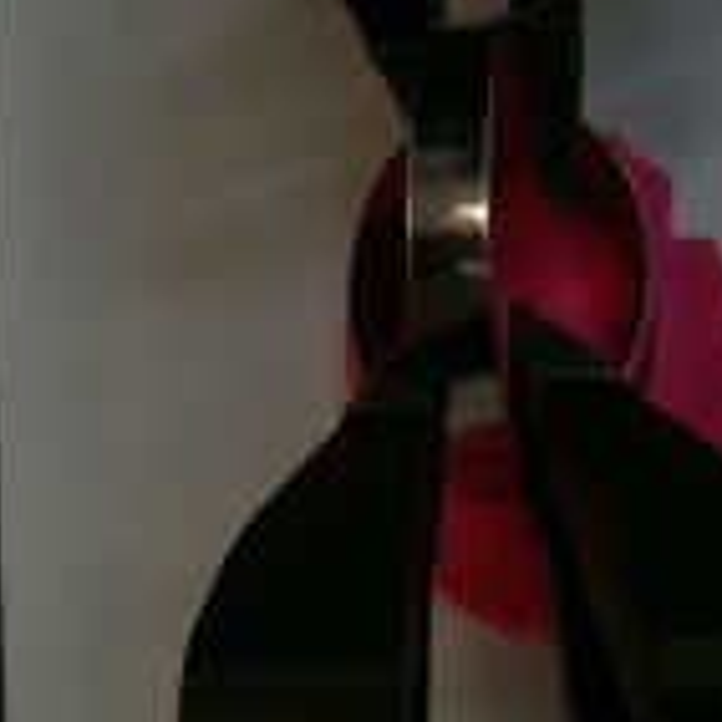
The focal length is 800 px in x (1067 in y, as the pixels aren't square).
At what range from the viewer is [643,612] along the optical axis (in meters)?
0.078

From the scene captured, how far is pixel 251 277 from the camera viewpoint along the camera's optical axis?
198mm

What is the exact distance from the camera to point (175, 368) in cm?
19.9

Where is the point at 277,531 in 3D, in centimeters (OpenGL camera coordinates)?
(-1.0, -1.5, -9.4)

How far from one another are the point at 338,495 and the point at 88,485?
0.119 m

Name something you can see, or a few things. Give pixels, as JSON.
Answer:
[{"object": "dough", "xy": [683, 302]}]

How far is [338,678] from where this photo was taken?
0.073 metres

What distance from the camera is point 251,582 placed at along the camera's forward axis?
3.31 inches

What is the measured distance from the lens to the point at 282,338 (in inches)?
7.58

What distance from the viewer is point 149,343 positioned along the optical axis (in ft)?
0.665

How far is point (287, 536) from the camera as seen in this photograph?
9.2 centimetres

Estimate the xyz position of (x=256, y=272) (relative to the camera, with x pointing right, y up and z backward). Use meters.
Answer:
(-0.025, 0.016, -0.198)
